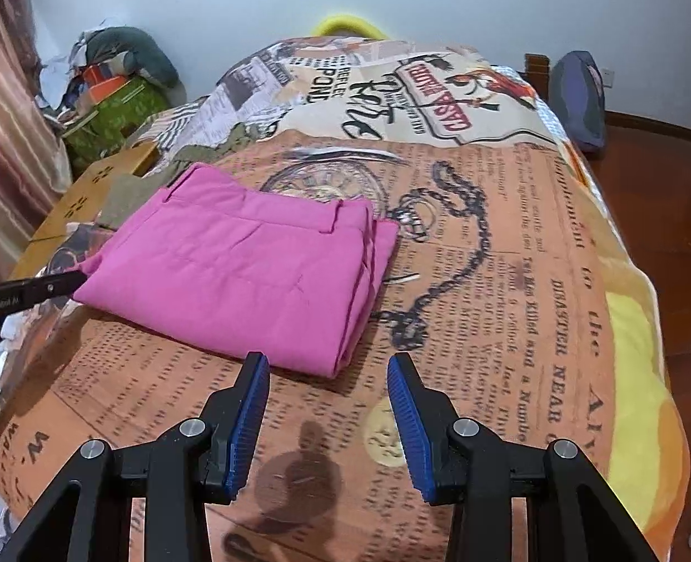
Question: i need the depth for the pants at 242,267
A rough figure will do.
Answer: Close to 22 centimetres.

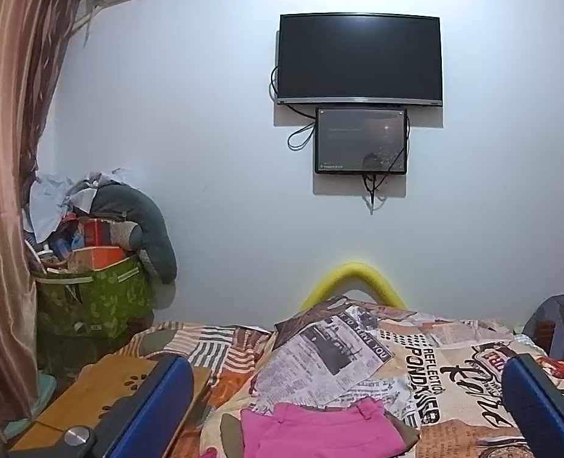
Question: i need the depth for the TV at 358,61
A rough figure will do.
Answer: Close to 152 centimetres.

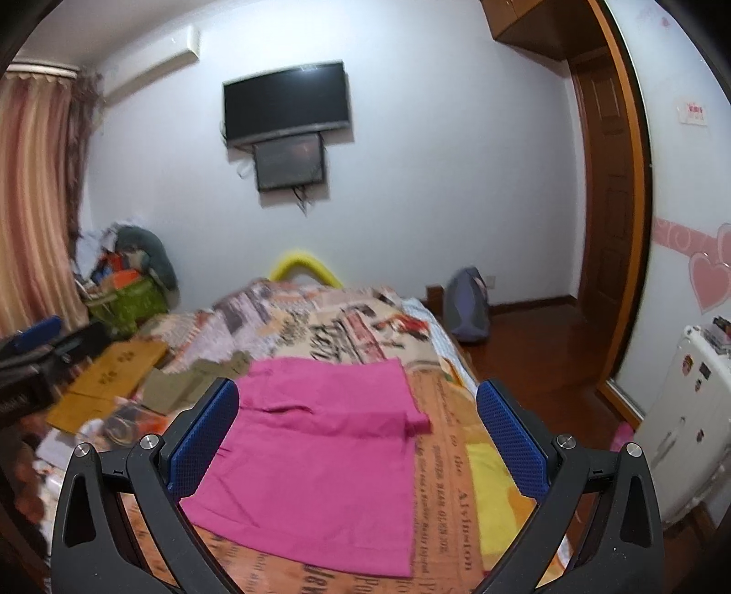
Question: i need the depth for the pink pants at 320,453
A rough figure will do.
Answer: Close to 35 centimetres.

